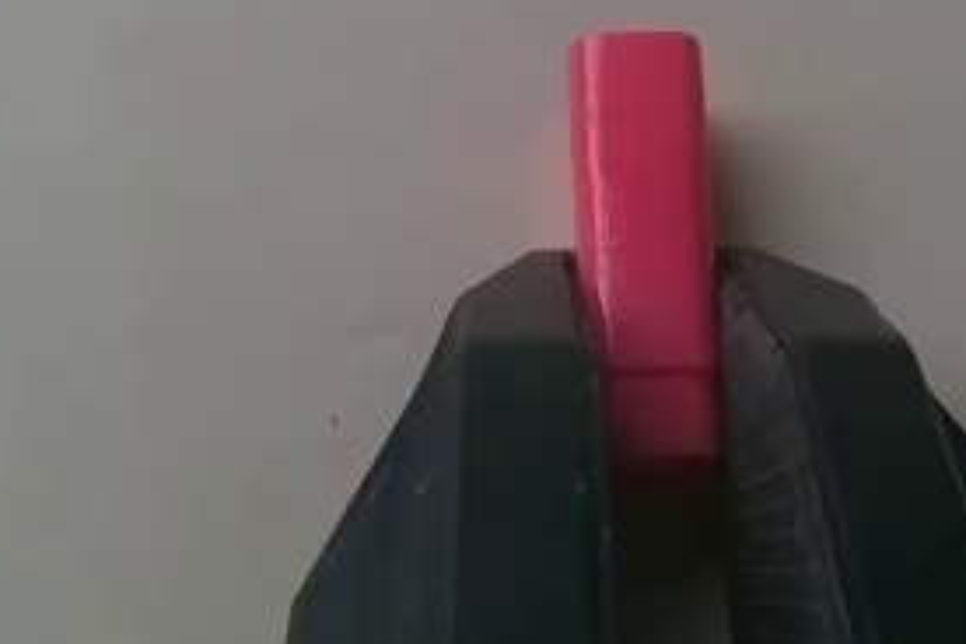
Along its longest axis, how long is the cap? 3.1 cm
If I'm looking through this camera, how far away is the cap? 9.5 cm
